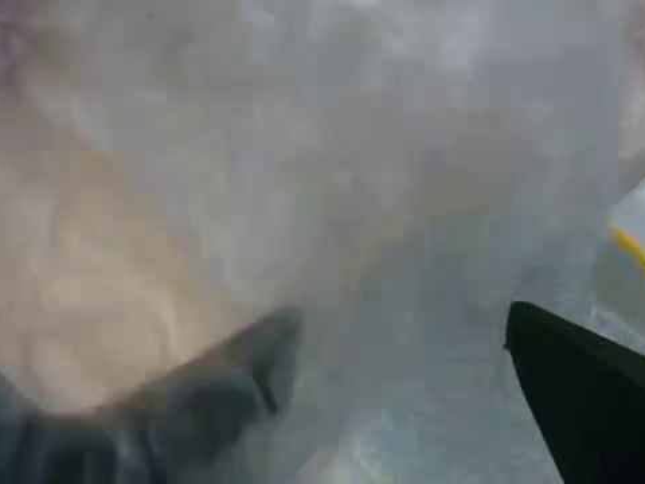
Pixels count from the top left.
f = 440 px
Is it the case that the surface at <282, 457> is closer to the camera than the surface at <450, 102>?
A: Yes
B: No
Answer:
B
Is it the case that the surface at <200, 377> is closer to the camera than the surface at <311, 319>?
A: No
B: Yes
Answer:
B
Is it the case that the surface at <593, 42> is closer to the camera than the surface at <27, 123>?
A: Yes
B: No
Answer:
A
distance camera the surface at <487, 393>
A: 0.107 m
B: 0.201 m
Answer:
B
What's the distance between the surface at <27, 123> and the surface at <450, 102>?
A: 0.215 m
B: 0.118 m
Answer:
A
